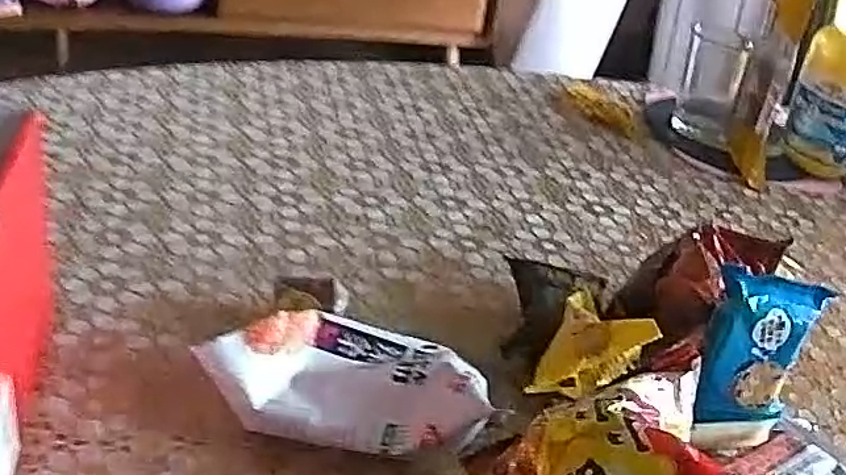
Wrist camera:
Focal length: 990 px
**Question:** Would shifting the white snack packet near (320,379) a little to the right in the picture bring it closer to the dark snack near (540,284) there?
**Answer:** Yes.

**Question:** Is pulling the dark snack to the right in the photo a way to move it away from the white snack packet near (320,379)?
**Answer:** Yes.

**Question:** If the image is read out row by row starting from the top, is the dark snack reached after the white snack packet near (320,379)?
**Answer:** No.

